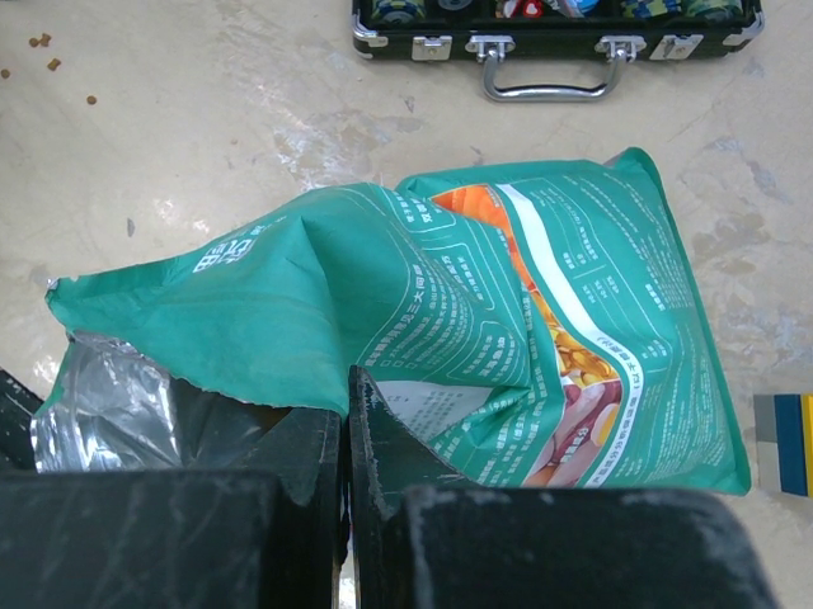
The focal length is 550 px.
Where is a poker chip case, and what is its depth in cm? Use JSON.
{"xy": [564, 28], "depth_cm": 40.5}
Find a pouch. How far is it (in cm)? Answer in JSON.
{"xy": [374, 292], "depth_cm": 15.6}
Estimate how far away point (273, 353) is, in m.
0.124
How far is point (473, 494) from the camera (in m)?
0.034
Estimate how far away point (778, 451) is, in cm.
36.0
